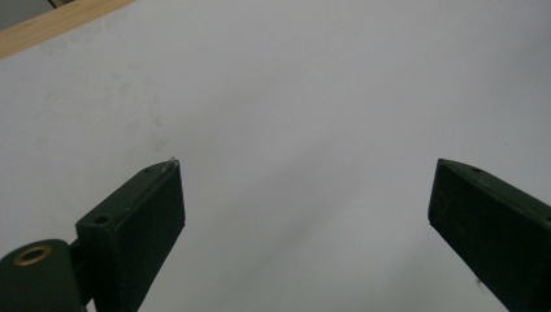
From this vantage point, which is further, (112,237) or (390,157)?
(390,157)

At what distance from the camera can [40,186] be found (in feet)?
0.661

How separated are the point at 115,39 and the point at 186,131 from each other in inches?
5.55

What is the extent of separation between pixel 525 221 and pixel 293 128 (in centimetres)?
15.8

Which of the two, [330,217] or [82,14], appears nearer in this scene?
[330,217]

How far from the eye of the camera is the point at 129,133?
21.9 centimetres

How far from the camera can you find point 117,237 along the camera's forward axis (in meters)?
0.062

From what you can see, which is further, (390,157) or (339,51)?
(339,51)

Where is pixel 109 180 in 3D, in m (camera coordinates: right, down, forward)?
(-0.119, 0.017, 0.201)

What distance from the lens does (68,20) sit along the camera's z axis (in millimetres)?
321

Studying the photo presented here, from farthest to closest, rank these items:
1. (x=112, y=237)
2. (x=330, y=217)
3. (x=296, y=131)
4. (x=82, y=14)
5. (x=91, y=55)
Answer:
(x=82, y=14)
(x=91, y=55)
(x=296, y=131)
(x=330, y=217)
(x=112, y=237)

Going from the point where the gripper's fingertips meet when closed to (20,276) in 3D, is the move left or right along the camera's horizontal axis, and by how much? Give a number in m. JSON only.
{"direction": "left", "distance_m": 0.060}

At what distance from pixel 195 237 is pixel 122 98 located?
0.459ft

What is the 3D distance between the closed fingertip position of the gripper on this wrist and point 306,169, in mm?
82

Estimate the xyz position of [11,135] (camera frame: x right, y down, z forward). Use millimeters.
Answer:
(-213, -16, 225)

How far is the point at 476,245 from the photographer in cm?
7.9

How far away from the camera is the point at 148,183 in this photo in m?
0.078

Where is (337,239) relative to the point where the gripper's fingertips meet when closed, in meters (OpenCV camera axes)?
(0.028, 0.043, 0.057)

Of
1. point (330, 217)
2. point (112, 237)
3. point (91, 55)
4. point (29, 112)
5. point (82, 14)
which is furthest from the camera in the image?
point (82, 14)

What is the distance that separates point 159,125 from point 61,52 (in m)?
0.145

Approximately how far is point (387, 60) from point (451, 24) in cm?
7.7

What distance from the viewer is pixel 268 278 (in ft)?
0.535

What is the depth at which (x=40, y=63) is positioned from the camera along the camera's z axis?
263mm

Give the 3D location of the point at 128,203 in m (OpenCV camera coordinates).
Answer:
(-0.036, 0.012, 0.069)

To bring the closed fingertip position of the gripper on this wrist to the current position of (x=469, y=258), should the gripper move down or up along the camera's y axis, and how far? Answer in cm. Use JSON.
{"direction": "down", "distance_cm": 2.2}

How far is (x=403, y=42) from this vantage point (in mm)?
247

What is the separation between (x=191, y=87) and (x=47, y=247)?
19.2 cm
